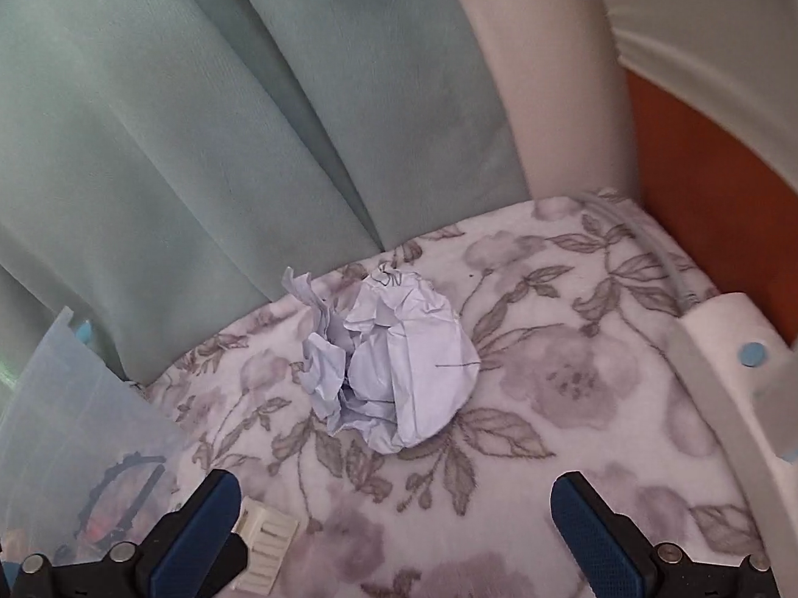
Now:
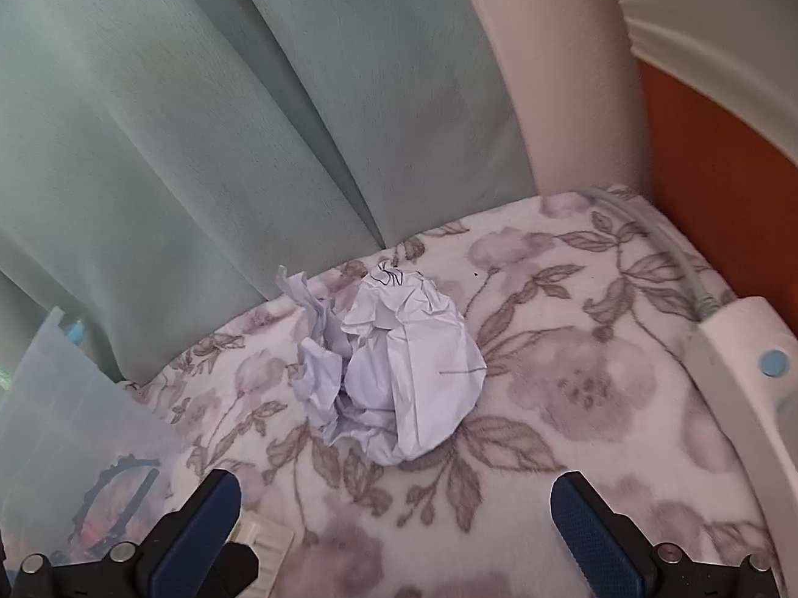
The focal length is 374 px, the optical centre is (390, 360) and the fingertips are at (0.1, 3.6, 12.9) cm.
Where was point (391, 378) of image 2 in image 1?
[390, 372]
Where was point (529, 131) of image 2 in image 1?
[522, 138]
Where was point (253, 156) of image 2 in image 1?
[258, 163]
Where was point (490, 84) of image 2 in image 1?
[484, 94]
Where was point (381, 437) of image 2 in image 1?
[382, 427]
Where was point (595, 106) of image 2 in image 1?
[585, 113]
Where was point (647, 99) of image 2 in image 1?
[634, 107]
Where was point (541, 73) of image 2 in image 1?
[533, 82]
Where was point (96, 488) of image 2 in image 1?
[101, 485]
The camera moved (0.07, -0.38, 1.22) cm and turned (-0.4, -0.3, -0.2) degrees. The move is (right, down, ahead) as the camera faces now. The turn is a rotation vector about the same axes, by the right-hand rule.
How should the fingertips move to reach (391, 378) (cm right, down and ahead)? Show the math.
Match in image 1: (390, 372)
Lens distortion: small
Without the rotation = (390, 372) rotated by (0.4, 0.3, 0.2) degrees = (392, 369)
Shift in y = 369 − 378 = -9 px, too small to triangulate
Depth by eye ≈ 15.9 cm
Right of the camera = (x − centre x) × depth / focal length = (391 − 390) × 15.9 / 374 = 0.0 cm
Down from the camera = (y − centre y) × depth / focal length = (378 − 360) × 15.9 / 374 = 0.8 cm
Offset = (right, down, depth) − fingertips = (0.0, 0.8, 15.9) − (0.1, 3.6, 12.9) = (-0.1, -2.8, 3.0) cm
If I closed now, would that point be between the fingertips? no
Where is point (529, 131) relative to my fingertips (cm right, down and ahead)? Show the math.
Match in image 1: (522, 138)
Lens distortion: too large to triangulate
Depth by eye ≈ 21.9 cm
Right of the camera ≈ 10.1 cm
Down from the camera ≈ -16.5 cm
Offset = (right, down, depth) − fingertips = (10.1, -16.5, 21.9) − (0.1, 3.6, 12.9) = (10.0, -20.1, 9.0) cm
If I closed now, would that point be between the fingertips? no
